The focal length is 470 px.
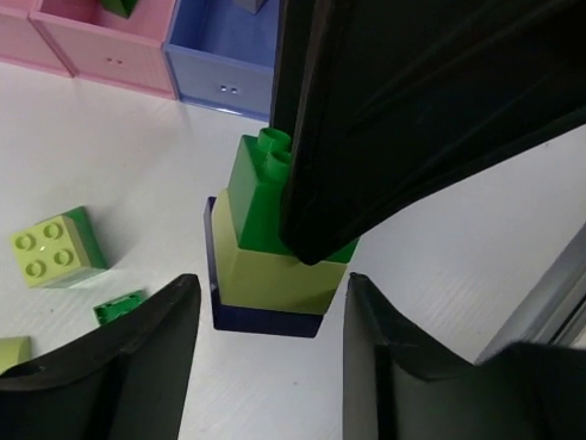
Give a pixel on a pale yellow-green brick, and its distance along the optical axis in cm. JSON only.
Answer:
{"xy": [274, 274], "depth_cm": 12.6}

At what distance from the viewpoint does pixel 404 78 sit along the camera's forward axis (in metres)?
0.096

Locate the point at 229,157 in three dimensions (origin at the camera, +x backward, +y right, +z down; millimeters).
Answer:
(-331, -45, -43)

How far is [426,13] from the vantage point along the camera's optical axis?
3.57 inches

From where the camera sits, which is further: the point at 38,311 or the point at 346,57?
the point at 38,311

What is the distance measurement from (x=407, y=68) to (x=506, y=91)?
0.023m

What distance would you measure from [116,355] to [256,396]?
24.5cm

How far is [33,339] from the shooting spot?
29.5 centimetres

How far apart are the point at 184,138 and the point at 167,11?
95 millimetres

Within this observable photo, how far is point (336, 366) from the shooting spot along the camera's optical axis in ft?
1.044

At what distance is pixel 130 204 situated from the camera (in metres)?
0.317

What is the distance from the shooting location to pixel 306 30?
0.127 metres

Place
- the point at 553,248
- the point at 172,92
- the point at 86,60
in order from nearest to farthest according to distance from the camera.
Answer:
the point at 86,60 → the point at 172,92 → the point at 553,248

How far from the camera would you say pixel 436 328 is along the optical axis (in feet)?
1.089

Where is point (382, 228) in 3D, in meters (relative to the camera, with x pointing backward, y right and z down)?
(-0.337, 0.064, 0.006)

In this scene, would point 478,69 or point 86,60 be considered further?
point 86,60

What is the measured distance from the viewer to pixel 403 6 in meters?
0.089

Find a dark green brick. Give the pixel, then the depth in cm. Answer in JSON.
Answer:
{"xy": [257, 185], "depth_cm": 11.3}

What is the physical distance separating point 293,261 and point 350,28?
6.0 cm

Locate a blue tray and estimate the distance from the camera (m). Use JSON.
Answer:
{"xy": [209, 72], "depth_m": 0.280}
